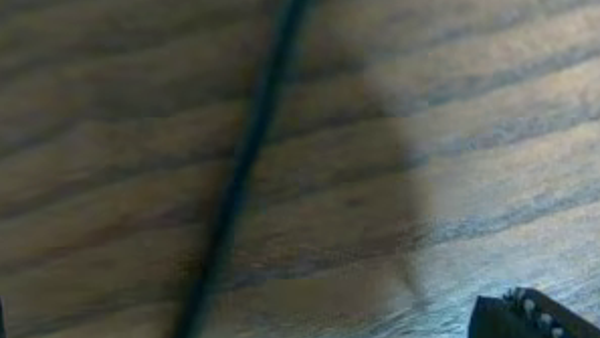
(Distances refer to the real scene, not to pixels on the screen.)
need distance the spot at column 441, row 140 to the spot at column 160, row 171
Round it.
0.05 m
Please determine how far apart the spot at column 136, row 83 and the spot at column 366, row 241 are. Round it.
0.05 m
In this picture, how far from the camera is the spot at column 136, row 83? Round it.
0.11 m
